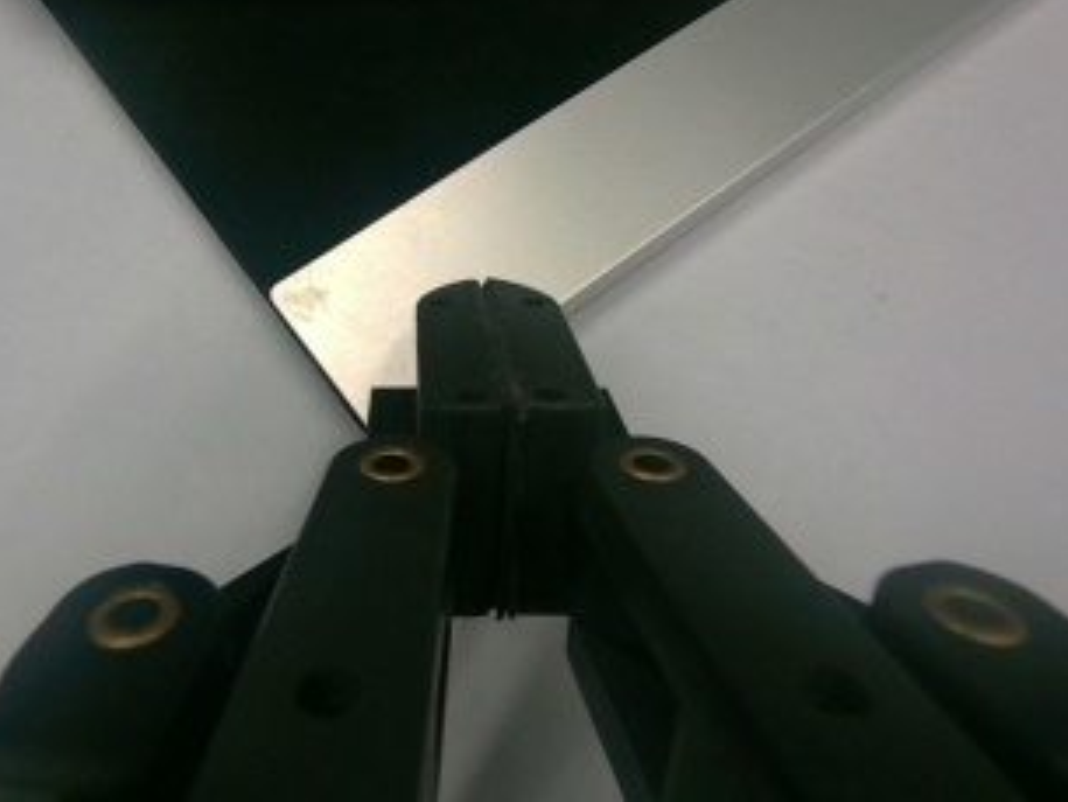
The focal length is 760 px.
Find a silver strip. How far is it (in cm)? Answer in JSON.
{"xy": [667, 155], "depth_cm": 12.8}
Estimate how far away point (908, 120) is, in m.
0.128
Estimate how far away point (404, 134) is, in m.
0.125
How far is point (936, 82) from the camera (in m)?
0.131
